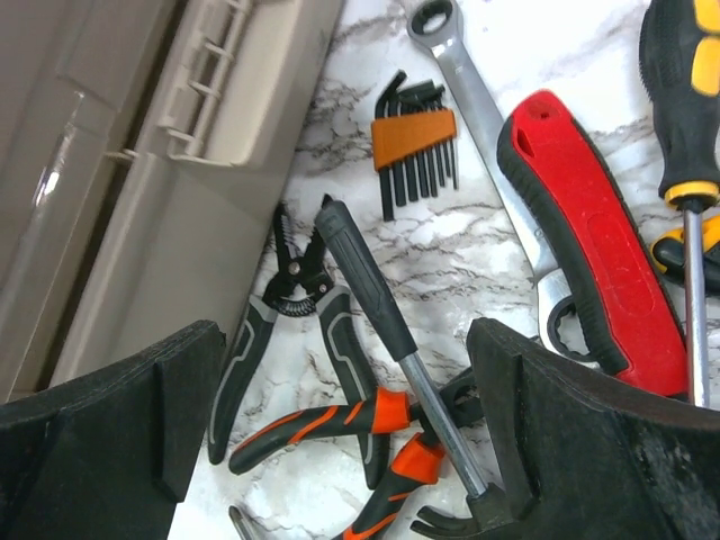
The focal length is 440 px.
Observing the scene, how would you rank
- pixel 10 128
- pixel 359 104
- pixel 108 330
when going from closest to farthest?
pixel 108 330 < pixel 10 128 < pixel 359 104

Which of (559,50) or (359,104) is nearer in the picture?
(559,50)

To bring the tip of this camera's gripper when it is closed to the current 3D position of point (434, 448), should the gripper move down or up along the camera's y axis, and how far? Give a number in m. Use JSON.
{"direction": "down", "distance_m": 0.059}

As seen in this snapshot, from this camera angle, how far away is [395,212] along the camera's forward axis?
0.252m

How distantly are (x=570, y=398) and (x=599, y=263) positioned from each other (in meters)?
0.104

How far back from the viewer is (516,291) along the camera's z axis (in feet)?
0.684

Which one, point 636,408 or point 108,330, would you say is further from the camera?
point 108,330

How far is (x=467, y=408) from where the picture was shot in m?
0.200

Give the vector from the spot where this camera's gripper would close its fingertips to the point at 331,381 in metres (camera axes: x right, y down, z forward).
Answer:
(-0.012, 0.041, 0.097)

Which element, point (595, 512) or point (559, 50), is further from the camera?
point (559, 50)

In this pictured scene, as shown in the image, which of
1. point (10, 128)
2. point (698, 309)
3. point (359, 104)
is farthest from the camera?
point (359, 104)

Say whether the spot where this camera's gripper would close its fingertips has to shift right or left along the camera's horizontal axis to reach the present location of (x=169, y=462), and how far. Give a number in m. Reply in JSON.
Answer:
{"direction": "left", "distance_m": 0.042}

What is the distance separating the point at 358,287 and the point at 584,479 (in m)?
0.134

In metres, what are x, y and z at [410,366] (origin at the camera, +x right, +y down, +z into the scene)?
(0.021, 0.041, 0.195)

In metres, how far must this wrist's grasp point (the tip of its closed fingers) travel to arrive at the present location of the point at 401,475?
0.088

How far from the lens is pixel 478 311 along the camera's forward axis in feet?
0.707

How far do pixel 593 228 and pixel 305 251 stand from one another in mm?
159

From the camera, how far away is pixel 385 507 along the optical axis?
7.73 inches

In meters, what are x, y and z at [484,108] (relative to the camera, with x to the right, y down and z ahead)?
(0.065, -0.088, 0.235)

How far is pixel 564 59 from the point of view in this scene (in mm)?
225

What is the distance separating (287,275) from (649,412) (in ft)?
0.730

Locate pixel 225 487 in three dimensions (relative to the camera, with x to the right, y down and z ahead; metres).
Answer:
(-0.083, 0.130, 0.264)

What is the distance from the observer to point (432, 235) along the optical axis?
0.238m

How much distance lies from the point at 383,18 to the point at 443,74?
3.11 inches

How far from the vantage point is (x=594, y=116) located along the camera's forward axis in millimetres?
210

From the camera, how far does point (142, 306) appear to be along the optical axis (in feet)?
0.691

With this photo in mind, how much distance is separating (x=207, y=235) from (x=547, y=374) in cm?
19.6
